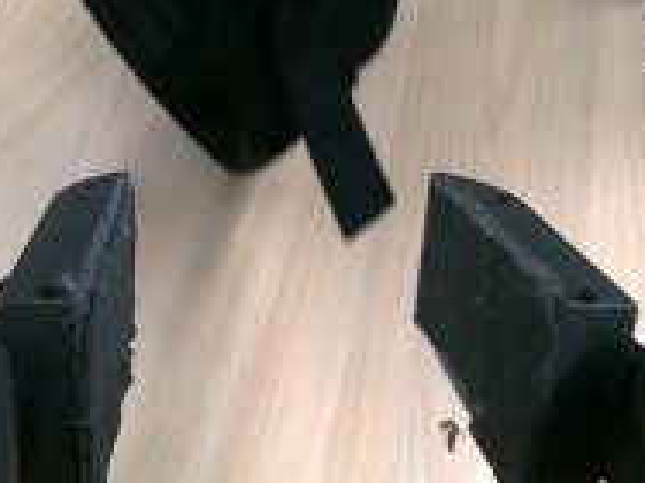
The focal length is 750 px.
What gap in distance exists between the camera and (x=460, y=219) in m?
0.096

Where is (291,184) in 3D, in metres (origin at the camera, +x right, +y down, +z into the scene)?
(-0.013, -0.022, 0.292)

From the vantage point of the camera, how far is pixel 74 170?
28.1 centimetres

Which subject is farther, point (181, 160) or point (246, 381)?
point (181, 160)

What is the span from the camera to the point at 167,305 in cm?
25.6

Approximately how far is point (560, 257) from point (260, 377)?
6.88 inches

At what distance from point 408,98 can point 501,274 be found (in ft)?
0.814

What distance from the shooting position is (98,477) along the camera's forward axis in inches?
3.17

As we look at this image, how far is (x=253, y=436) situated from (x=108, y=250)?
16.3 centimetres

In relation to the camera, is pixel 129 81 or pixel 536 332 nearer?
pixel 536 332

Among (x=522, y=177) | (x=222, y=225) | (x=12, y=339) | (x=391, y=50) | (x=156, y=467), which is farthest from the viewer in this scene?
(x=391, y=50)

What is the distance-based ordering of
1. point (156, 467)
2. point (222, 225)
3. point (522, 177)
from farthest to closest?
point (522, 177) → point (222, 225) → point (156, 467)

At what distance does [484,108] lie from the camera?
12.90 inches

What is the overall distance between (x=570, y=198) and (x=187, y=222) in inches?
5.87

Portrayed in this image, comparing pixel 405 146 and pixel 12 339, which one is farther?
pixel 405 146

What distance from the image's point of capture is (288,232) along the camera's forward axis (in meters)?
0.280

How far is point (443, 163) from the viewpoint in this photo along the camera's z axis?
308 mm

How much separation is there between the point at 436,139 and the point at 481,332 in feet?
0.755

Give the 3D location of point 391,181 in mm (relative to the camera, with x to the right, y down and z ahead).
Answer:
(26, -24, 300)

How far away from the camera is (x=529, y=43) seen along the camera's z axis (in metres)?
0.354

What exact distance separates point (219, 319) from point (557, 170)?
0.151 m

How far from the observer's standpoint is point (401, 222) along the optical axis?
0.290 meters

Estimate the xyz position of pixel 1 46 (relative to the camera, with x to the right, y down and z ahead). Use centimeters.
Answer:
(-14.2, -8.6, 31.1)
